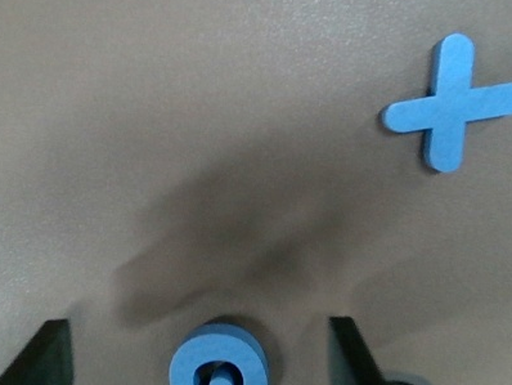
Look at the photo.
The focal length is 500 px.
Give me the fingertip distance to the round blue letter at <219, 372>. [inches] Reply in plain English.
=> The gap is 0.6 inches.
